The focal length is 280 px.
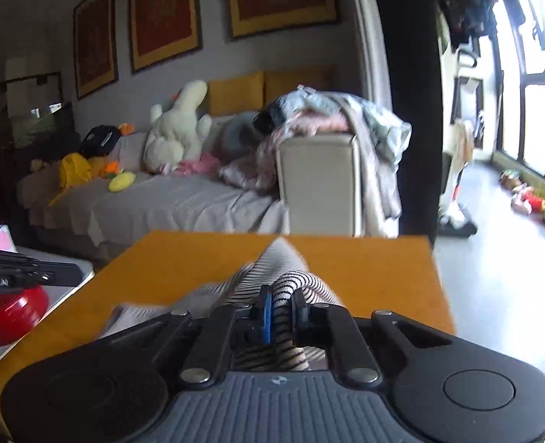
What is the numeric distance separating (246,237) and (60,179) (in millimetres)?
1925

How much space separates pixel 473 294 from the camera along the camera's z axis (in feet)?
3.231

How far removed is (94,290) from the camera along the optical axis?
1.376 ft

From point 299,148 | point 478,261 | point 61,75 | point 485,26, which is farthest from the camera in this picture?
point 61,75

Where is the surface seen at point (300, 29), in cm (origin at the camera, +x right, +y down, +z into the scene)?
(15.7, -111.2, 138.4)

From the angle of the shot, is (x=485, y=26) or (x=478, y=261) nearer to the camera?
(x=478, y=261)

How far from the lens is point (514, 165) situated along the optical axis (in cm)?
228.6

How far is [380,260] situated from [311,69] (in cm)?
136.1

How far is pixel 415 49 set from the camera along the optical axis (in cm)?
96.2

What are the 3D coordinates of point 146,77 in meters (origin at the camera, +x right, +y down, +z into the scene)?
(-0.973, -1.110, 1.847)

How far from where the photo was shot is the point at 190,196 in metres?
1.121

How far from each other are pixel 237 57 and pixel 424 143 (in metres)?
1.223

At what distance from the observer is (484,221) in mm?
1583

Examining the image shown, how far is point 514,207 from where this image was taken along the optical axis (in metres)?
1.671

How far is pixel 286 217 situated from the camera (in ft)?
2.978

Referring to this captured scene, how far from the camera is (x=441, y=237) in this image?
4.780 ft

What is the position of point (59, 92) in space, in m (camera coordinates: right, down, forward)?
(-2.306, -1.398, 2.201)

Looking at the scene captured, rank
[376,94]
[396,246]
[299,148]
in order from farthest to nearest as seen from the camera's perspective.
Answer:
[376,94] > [299,148] > [396,246]

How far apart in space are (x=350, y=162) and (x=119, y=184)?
1282 mm

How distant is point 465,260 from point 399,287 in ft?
3.932

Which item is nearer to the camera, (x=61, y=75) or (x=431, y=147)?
(x=431, y=147)

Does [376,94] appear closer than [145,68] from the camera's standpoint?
Yes

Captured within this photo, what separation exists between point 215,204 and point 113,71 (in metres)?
1.916
